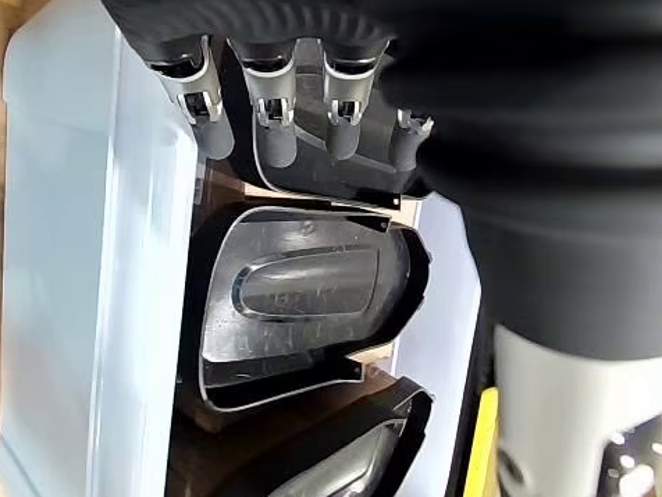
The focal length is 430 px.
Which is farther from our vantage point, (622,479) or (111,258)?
(111,258)

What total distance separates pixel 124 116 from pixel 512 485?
0.142 metres

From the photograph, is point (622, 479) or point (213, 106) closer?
point (622, 479)

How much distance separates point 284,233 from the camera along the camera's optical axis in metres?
0.297

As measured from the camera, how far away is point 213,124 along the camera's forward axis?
0.144 m

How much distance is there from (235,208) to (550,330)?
22.6 centimetres

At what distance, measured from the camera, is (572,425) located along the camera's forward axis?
0.062 meters

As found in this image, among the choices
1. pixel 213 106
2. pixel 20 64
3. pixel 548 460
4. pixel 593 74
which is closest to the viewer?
pixel 593 74

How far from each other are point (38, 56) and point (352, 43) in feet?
0.922

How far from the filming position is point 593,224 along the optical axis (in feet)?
0.164

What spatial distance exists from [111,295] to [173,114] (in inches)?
2.50

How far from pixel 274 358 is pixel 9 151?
28.3 cm

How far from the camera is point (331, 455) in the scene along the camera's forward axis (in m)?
0.329

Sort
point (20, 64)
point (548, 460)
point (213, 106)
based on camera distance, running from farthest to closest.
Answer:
1. point (20, 64)
2. point (213, 106)
3. point (548, 460)

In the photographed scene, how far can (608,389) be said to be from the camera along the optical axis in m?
0.059

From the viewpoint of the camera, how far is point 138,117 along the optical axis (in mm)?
138

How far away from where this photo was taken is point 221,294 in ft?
0.889

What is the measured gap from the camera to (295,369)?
1.110ft

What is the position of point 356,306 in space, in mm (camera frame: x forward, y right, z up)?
(376, 22, -50)

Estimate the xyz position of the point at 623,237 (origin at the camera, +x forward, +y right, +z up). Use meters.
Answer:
(0.049, 0.032, 0.001)

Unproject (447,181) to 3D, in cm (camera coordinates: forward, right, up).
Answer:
(6.3, 1.6, 1.0)

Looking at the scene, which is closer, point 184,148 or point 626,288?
point 626,288
